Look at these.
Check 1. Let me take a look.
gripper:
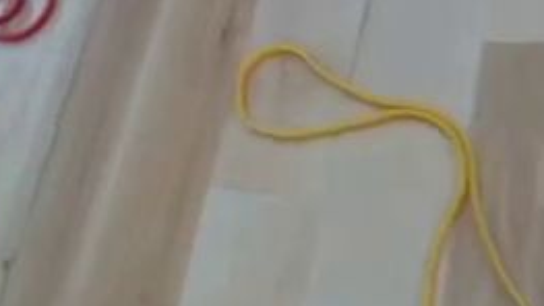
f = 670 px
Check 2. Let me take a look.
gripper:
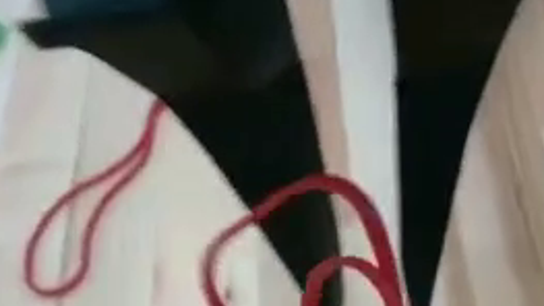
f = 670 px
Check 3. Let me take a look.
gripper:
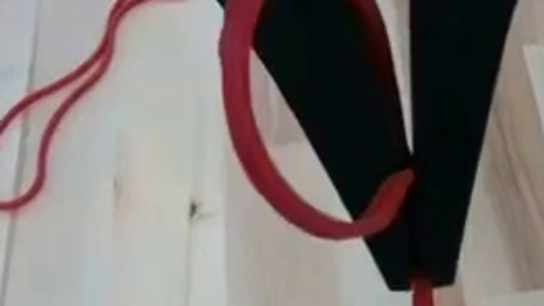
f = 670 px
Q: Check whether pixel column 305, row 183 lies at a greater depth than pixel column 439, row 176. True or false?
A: True.
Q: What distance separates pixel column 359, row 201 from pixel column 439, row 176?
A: 1.2 centimeters.
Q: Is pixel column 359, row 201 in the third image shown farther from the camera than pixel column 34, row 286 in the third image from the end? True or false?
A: False.
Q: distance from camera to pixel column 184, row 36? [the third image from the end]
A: 27.1 centimeters.
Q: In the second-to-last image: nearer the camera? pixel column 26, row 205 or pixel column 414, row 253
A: Pixel column 414, row 253.
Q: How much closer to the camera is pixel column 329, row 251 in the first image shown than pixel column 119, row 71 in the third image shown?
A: 11.2 centimeters.
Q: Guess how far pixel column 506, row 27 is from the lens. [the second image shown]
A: 9.9 centimeters.
